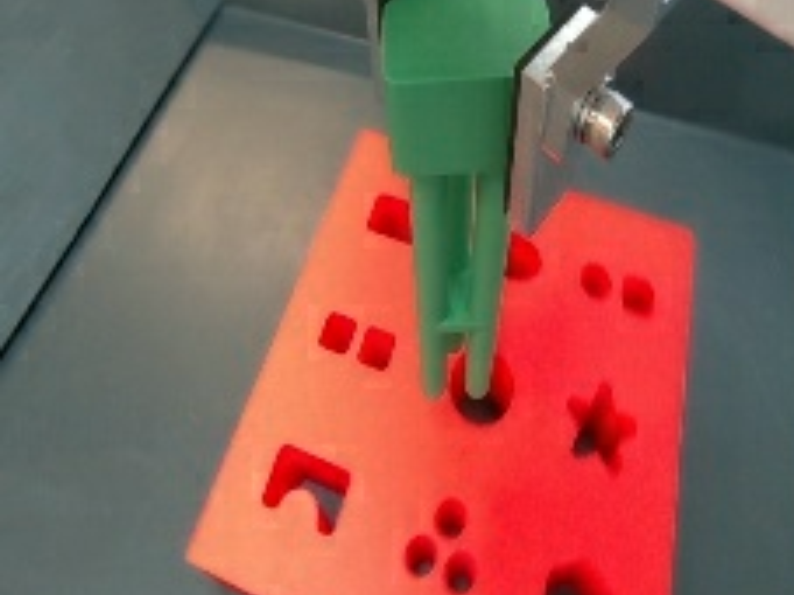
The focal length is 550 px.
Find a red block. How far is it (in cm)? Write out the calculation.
Position in the image: (519, 544)
Edge pixels: (264, 371), (677, 492)
Apparent size = √((677 - 264)² + (492 - 371)²) = 430 px
Physical size ≈ 22.8 cm
Distance = focal length × physical size / apparent size = 550 × 22.8 / 430 = 29.2 cm
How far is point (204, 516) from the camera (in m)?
0.277
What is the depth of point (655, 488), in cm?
27.9
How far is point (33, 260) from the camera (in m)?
0.390
